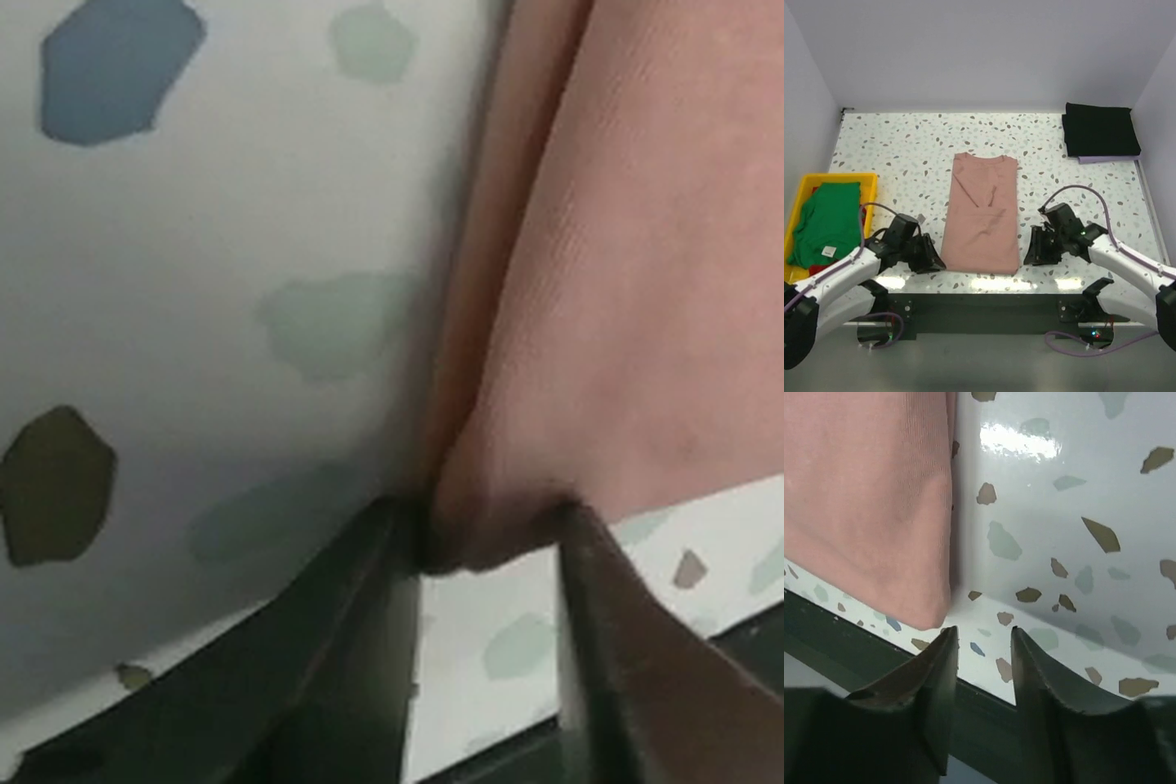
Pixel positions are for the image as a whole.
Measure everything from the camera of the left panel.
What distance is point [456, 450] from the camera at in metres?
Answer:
0.137 m
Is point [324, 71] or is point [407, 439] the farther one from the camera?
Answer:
point [407, 439]
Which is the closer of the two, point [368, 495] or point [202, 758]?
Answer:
point [202, 758]
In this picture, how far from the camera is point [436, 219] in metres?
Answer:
0.124 m
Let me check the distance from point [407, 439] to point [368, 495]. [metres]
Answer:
0.009 m
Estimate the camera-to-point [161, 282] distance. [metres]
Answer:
0.112 m
